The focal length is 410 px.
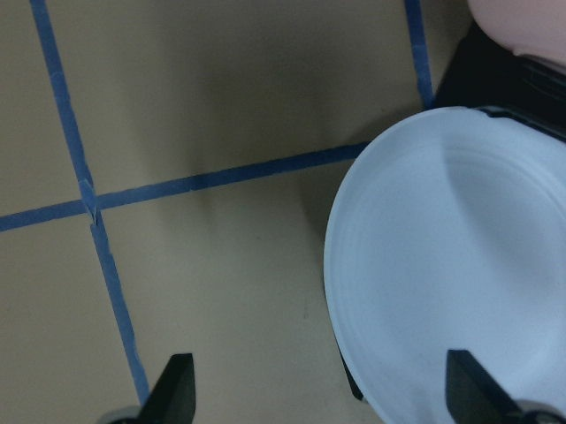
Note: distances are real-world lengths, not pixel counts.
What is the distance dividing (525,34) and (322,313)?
0.207 metres

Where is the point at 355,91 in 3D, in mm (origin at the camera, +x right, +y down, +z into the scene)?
(47, -83, 277)

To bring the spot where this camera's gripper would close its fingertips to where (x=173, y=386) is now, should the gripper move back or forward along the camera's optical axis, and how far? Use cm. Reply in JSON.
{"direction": "back", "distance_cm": 3.8}

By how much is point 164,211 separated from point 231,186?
0.163 ft

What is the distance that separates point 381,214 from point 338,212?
0.038m

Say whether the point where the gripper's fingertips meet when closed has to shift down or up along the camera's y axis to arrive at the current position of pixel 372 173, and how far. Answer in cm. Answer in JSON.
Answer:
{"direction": "up", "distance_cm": 8.2}

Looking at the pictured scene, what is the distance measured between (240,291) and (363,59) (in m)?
0.181

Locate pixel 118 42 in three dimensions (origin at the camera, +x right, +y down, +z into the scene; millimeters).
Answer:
(-108, -111, 266)

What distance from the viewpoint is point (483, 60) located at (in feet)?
0.862

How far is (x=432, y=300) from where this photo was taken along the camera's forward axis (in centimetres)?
26.9

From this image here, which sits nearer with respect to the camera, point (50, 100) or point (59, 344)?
point (50, 100)

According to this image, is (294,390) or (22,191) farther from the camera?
(294,390)

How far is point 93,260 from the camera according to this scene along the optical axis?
28.3cm

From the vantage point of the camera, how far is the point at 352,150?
0.281 meters

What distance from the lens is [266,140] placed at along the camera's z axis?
0.915 feet

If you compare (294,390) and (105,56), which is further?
(294,390)

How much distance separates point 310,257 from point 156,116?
143mm

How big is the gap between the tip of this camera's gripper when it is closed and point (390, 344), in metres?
0.117

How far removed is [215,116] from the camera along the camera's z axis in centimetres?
27.6

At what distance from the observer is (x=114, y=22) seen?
0.264 m

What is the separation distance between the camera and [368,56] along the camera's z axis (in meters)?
0.273

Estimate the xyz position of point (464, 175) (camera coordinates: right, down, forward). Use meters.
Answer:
(0.118, -0.025, 0.269)

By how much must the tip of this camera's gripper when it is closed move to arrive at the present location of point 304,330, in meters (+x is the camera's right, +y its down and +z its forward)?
(0.002, 0.028, 0.138)

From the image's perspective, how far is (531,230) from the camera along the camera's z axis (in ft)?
0.887

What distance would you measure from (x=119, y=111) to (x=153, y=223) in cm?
7.8
